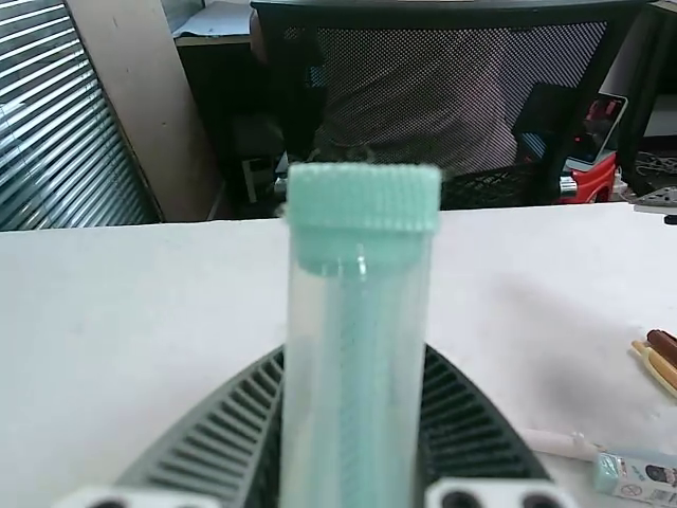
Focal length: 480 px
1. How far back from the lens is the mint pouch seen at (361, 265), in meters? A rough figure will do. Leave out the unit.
0.11
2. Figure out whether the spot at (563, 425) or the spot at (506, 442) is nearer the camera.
spot at (506, 442)
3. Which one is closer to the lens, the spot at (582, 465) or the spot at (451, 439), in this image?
spot at (451, 439)
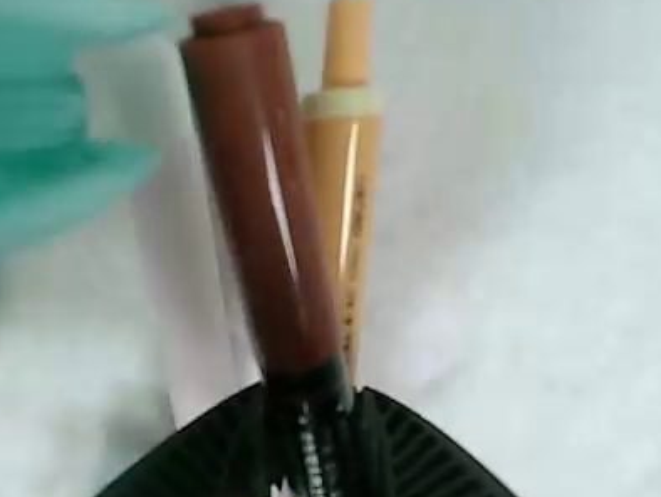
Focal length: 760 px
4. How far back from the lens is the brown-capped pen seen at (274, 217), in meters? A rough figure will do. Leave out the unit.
0.11
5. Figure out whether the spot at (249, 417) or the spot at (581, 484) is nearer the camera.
spot at (249, 417)
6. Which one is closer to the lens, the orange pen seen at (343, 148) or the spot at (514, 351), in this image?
orange pen seen at (343, 148)
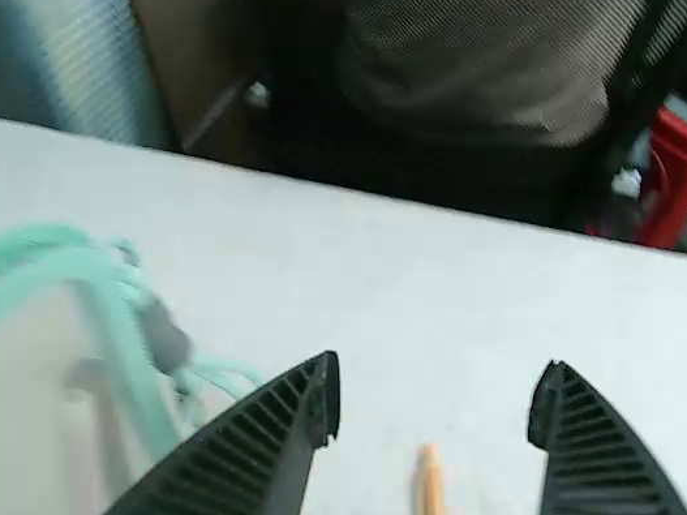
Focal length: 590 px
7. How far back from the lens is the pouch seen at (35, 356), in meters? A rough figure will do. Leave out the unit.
0.37
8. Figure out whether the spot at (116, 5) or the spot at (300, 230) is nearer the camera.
spot at (300, 230)
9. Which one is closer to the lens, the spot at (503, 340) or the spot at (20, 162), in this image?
spot at (503, 340)
